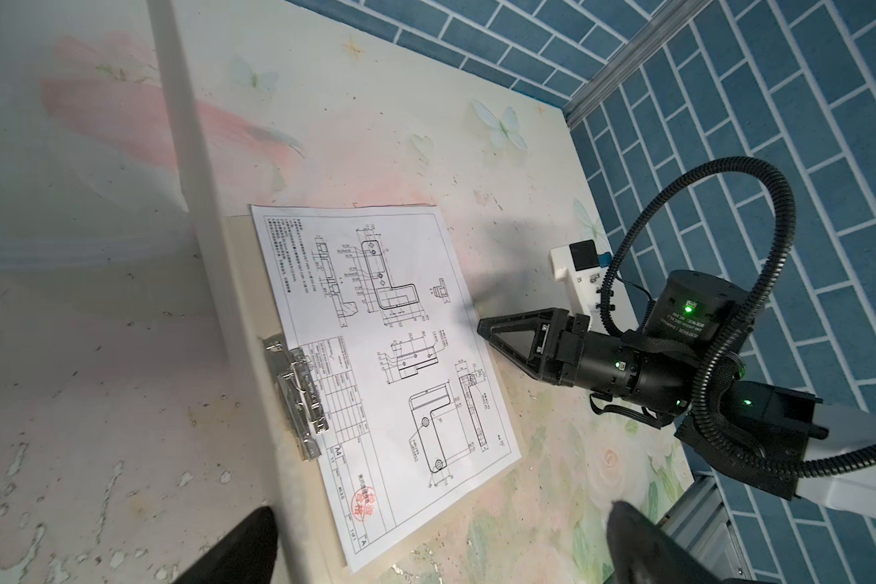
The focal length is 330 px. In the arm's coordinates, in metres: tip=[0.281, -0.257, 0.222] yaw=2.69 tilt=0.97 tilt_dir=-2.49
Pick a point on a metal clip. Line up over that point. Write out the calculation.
Metal clip: pixel (297, 396)
Where the gripper would land: (289, 480)
Error right in the image ≈ -0.003 m
Error up in the image ≈ 0.059 m
Image right, in the arm's axes = (cos(yaw), sin(yaw)) = (cos(2.69), sin(2.69)) = (-0.900, 0.436)
Image up, in the arm's axes = (-sin(yaw), cos(yaw)) = (-0.436, -0.900)
Move = error right × image right + error up × image up = -0.003 × (-0.900, 0.436) + 0.059 × (-0.436, -0.900) = (-0.023, -0.054) m
New position = tip + move = (0.281, -0.257) + (-0.023, -0.054) = (0.258, -0.311) m
Distance to move = √((-0.023)² + (-0.054)²) = 0.059 m
Lined up before the move (within 0.02 m)? 0.059 ≥ 0.02, so no
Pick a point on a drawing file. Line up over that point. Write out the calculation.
Drawing file: pixel (388, 360)
Where the gripper would land: (289, 480)
Error right in the image ≈ 0.076 m
Error up in the image ≈ 0.097 m
Image right, in the arm's axes = (cos(yaw), sin(yaw)) = (cos(2.69), sin(2.69)) = (-0.900, 0.436)
Image up, in the arm's axes = (-sin(yaw), cos(yaw)) = (-0.436, -0.900)
Move = error right × image right + error up × image up = 0.076 × (-0.900, 0.436) + 0.097 × (-0.436, -0.900) = (-0.111, -0.054) m
New position = tip + move = (0.281, -0.257) + (-0.111, -0.054) = (0.170, -0.311) m
Distance to move = √((-0.111)² + (-0.054)²) = 0.123 m
Lined up before the move (within 0.02 m)? 0.123 ≥ 0.02, so no
